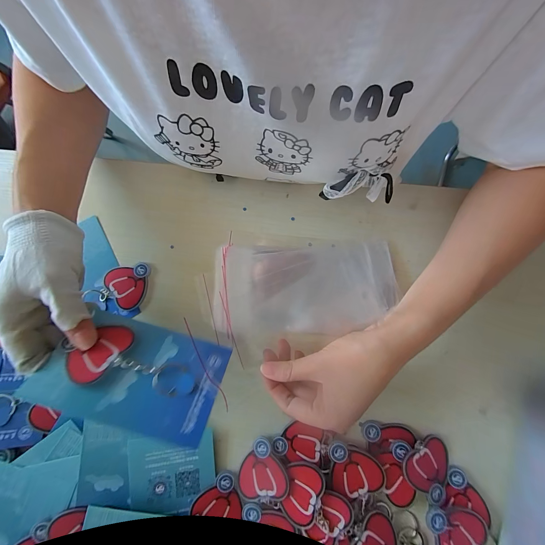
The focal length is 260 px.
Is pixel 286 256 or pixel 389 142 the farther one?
pixel 286 256

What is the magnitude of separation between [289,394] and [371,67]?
244 mm

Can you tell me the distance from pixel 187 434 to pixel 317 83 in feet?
0.84

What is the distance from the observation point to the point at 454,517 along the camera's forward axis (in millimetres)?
231

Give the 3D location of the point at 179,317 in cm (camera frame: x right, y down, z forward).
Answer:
(-10.4, 5.0, 28.3)

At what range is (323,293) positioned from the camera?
286 millimetres

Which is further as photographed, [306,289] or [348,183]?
[306,289]

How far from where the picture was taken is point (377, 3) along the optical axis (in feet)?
0.43

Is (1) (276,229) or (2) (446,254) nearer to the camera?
(2) (446,254)

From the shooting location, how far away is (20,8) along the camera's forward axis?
7.50 inches

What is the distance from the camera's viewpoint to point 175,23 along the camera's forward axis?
142mm

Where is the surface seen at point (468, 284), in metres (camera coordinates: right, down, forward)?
(0.151, 0.010, 0.197)

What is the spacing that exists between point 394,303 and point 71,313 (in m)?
0.29

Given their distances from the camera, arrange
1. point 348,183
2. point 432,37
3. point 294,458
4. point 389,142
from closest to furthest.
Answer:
point 432,37, point 389,142, point 348,183, point 294,458

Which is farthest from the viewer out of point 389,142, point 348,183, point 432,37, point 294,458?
point 294,458

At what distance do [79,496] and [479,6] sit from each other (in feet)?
1.52

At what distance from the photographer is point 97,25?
14.7 centimetres

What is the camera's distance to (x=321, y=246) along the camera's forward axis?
29.3 centimetres

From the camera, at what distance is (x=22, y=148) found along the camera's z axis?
229mm

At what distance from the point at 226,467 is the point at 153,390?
0.13 m

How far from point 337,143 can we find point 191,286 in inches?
8.06

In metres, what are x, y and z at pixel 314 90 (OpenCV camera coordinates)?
(0.028, -0.120, 0.168)

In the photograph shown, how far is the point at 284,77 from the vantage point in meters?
0.16
